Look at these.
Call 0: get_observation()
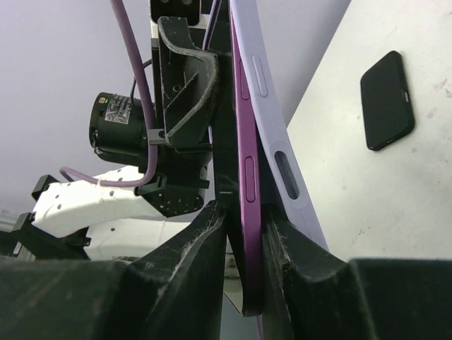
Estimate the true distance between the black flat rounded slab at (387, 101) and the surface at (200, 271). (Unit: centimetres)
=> 43.9 centimeters
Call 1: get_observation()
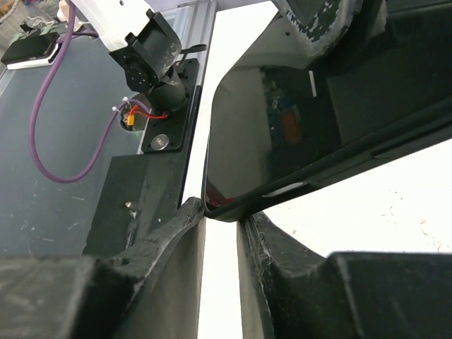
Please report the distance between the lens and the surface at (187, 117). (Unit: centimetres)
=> 49.9 centimeters
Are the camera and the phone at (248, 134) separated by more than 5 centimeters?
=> yes
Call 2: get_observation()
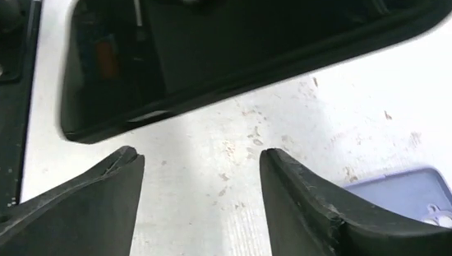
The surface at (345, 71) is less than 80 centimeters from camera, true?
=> yes
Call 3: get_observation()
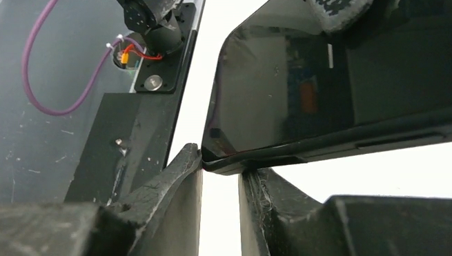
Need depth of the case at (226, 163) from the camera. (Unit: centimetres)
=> 11.2 centimeters
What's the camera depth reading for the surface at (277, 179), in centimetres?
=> 10.2 centimeters
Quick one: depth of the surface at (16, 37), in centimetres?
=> 62.8 centimeters
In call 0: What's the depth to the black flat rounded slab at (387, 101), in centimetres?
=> 42.5 centimeters
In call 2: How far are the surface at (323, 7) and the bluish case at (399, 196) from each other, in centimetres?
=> 35.1 centimeters
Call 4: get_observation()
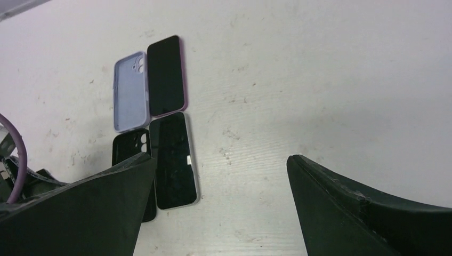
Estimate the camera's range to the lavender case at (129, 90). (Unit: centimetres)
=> 43.7 centimeters
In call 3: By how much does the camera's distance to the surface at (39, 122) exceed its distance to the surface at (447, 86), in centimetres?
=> 44.3 centimeters
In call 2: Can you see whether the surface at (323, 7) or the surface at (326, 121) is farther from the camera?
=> the surface at (326, 121)
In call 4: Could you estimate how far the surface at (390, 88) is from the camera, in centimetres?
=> 29.0 centimeters
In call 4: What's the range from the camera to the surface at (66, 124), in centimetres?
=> 47.6 centimeters
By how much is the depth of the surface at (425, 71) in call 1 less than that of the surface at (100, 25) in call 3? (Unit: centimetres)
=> 52.4 centimeters
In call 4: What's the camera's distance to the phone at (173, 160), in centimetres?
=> 36.2 centimeters
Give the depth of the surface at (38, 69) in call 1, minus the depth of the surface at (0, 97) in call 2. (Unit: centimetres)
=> 32.4 centimeters
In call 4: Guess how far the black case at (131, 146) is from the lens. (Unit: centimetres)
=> 40.3 centimeters
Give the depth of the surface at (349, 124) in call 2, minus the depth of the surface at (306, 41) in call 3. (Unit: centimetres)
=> 33.0 centimeters
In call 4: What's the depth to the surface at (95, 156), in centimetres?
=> 42.8 centimeters
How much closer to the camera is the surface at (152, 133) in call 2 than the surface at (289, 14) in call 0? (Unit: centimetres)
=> 26.1 centimeters
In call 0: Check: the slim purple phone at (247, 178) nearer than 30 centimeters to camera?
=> yes
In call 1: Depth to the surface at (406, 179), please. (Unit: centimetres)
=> 35.5 centimeters
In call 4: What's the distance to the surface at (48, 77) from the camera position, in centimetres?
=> 53.4 centimeters
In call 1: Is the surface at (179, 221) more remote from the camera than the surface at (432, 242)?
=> no
